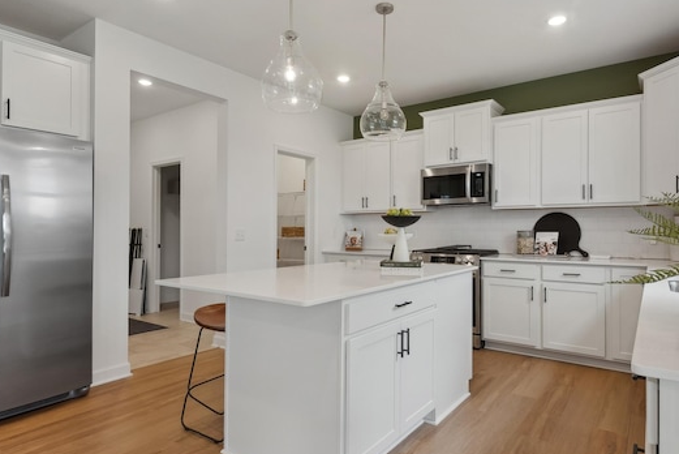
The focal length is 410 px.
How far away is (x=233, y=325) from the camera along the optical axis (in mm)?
2154

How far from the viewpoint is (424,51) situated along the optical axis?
11.9 ft

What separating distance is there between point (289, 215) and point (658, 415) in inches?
244

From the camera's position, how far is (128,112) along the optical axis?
11.2 ft

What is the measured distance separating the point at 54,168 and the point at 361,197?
3320mm

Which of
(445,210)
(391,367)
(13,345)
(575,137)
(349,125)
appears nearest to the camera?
(391,367)

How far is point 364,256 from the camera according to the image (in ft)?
16.7

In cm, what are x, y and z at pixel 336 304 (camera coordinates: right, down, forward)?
(-1, 33, 175)

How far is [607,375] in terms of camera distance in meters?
3.24

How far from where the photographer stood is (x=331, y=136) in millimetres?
5450

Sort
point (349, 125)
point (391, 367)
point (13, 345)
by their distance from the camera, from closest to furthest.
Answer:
point (391, 367)
point (13, 345)
point (349, 125)

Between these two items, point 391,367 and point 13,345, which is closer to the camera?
point 391,367

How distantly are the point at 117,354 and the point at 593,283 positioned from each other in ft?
12.8

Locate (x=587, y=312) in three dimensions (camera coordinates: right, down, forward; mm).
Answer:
(2108, 726, 3378)

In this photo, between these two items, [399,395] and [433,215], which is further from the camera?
[433,215]

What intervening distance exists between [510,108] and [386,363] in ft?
11.4

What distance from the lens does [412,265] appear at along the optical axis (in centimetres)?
246

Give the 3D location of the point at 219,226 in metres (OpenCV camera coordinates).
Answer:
(-1.18, -0.01, 4.19)

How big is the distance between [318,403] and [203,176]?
4.13 m

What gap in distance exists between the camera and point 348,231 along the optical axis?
5.69 metres

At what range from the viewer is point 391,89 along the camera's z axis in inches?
183

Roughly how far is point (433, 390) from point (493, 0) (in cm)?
260

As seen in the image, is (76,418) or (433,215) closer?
(76,418)
